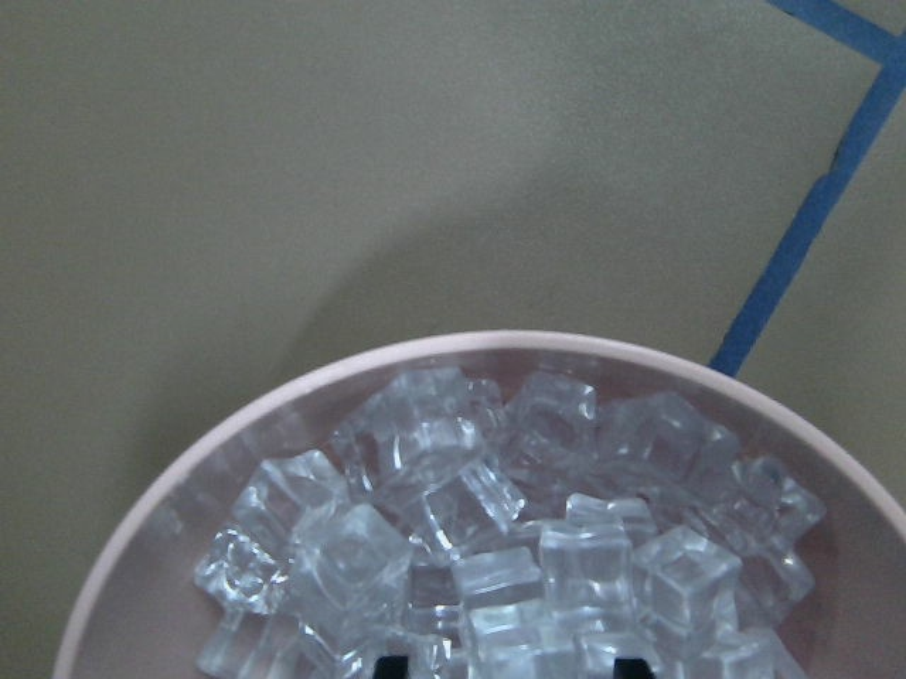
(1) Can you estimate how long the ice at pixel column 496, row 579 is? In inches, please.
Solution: 0.9 inches.
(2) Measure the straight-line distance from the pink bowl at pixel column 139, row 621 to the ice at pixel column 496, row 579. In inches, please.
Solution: 3.5 inches.
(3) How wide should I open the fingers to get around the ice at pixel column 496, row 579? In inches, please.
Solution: 0.5 inches.
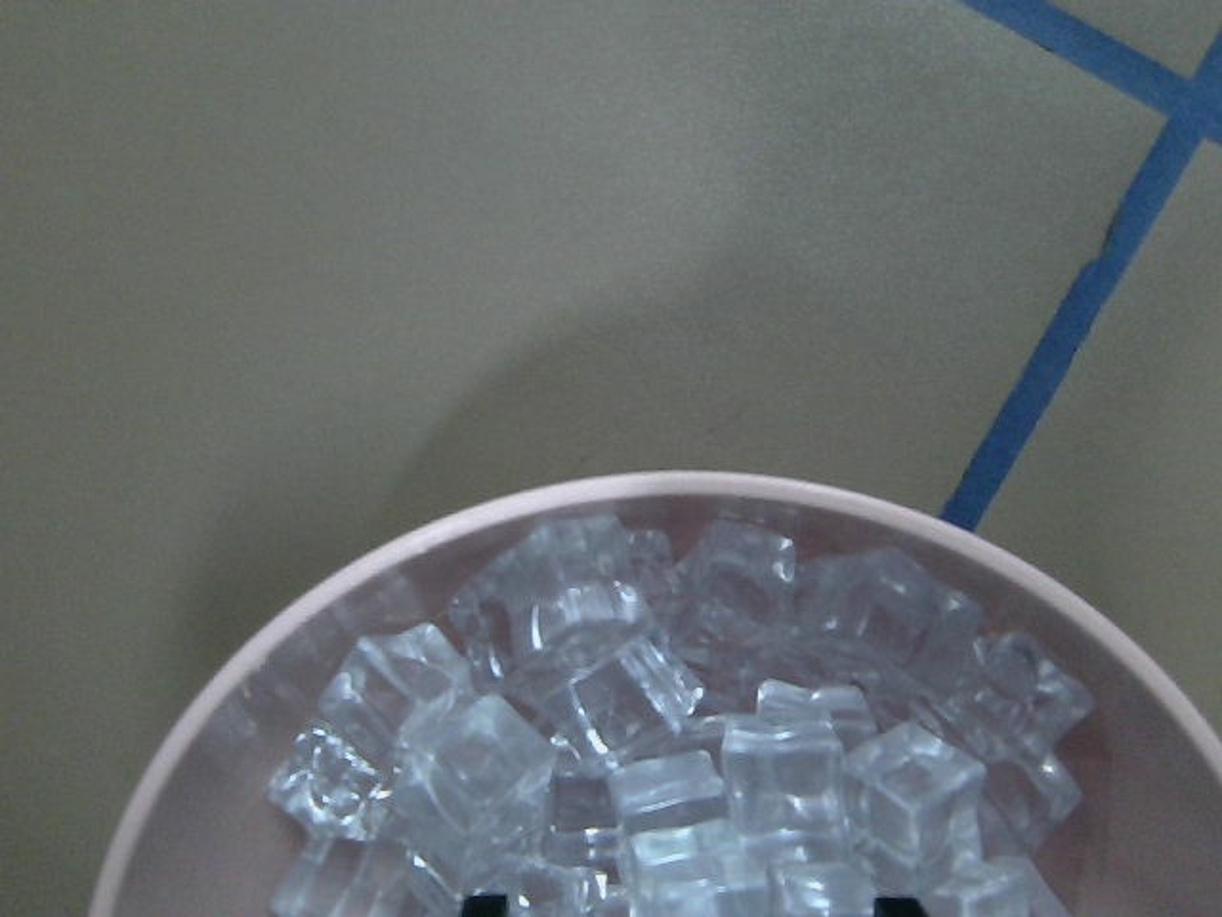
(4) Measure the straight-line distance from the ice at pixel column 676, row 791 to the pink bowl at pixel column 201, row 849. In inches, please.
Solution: 3.6 inches.
